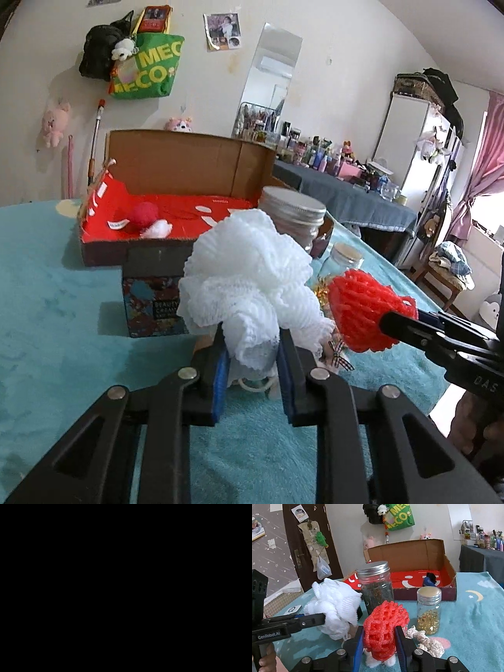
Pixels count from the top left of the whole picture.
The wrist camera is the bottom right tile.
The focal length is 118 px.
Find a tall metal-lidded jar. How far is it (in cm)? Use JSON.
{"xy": [376, 588], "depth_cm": 19.3}
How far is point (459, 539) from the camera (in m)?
1.001
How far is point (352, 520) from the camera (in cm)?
139.5
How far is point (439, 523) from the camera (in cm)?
100.8
